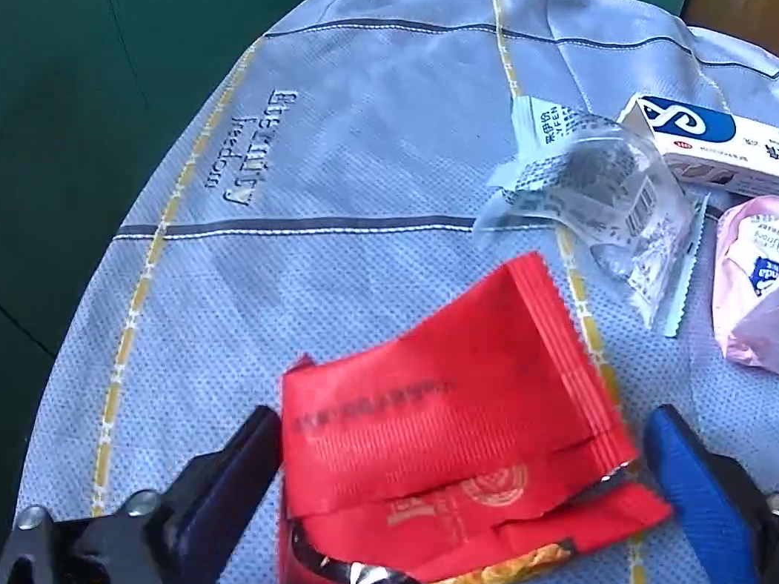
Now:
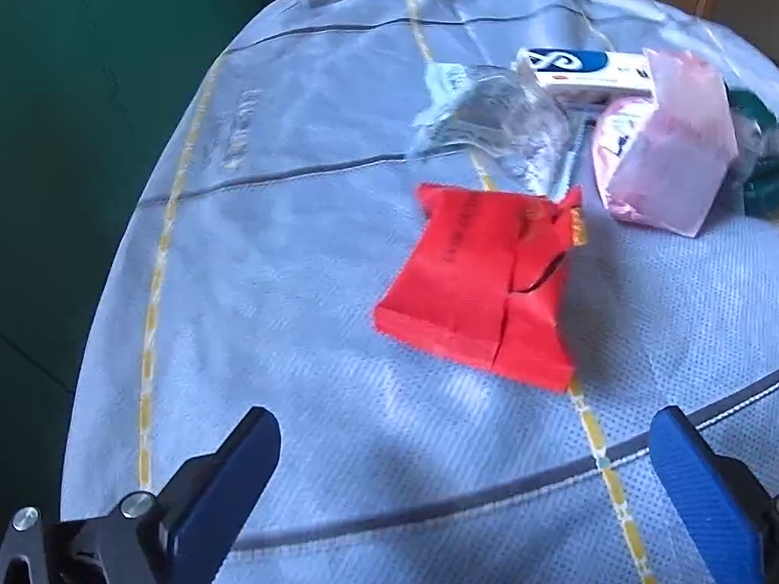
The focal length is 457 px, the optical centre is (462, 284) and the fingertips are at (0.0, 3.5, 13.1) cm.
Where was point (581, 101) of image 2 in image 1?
[700, 176]
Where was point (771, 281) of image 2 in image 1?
out of view
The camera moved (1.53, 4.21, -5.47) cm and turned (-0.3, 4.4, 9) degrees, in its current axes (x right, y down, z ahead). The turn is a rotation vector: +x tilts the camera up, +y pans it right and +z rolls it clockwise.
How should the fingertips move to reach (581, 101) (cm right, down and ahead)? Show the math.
Same point in image 1: (700, 176)
Lens distortion: too large to triangulate
Estimated depth: about 24.4 cm
Right of the camera: about 6.9 cm
Down from the camera: about -10.7 cm
From the fingertips = (right, down, depth) - fingertips = (6.9, -10.7, 24.4) - (0.0, 3.5, 13.1) = (6.9, -14.2, 11.3) cm
Between the fingers? no
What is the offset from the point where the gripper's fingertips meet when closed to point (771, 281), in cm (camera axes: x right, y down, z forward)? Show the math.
Same point in image 1: out of view, so can't triangulate
Estimated depth: about 18.8 cm
Right of the camera: about 15.3 cm
Down from the camera: about -0.1 cm
From the fingertips = (right, down, depth) - fingertips = (15.3, -0.1, 18.8) - (0.0, 3.5, 13.1) = (15.3, -3.6, 5.7) cm
Between the fingers? no
